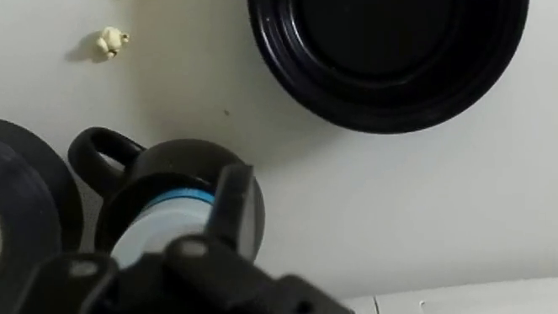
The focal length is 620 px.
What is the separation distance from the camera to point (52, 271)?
0.11m

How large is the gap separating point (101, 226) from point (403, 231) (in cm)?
22.8

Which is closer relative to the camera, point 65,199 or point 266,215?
point 65,199

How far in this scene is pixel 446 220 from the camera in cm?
47.4

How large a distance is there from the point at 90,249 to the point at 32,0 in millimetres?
186

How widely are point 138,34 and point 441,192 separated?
254 mm

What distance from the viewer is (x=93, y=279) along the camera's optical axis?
106 millimetres

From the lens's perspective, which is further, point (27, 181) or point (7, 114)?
point (7, 114)

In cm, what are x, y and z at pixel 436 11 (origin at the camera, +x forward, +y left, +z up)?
(44.1, -11.5, 10.6)

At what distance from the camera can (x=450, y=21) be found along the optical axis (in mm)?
442

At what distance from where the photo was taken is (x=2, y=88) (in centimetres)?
45.0

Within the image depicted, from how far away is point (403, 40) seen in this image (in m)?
0.45

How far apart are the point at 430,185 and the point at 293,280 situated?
38.8cm

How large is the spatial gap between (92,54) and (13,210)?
4.71 inches

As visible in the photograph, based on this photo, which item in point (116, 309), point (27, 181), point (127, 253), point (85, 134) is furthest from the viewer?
point (27, 181)

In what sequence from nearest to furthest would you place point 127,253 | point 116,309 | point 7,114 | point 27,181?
1. point 116,309
2. point 127,253
3. point 27,181
4. point 7,114

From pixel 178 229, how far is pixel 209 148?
0.416ft

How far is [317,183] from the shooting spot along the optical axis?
0.47 meters

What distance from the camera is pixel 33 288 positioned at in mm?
105

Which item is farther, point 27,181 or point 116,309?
point 27,181

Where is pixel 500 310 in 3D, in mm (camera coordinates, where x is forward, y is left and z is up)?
(440, -157, -108)

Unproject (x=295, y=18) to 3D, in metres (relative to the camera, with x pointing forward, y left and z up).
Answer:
(0.437, -0.012, 0.100)

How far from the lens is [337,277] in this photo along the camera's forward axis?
482 millimetres
